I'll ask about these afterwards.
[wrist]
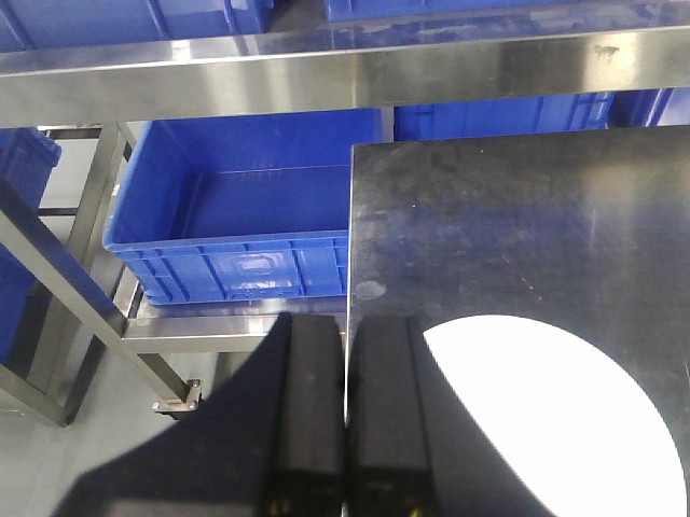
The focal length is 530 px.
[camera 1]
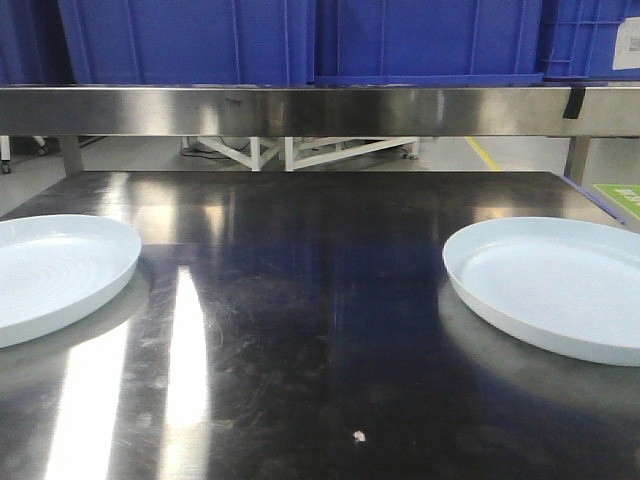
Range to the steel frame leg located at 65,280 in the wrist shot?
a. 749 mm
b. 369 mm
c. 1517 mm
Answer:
a
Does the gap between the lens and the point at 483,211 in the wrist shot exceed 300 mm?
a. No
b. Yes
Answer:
b
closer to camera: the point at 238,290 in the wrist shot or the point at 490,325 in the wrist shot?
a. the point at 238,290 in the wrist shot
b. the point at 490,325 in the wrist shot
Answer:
b
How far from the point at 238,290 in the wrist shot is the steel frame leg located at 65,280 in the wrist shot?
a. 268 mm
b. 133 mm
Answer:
a
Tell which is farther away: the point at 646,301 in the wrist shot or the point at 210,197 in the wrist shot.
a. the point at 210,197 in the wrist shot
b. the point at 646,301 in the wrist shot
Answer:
a
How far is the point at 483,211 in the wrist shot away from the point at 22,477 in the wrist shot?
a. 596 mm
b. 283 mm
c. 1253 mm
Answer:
c
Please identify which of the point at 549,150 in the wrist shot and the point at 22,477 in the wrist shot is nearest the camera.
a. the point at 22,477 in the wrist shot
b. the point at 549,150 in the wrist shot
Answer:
b
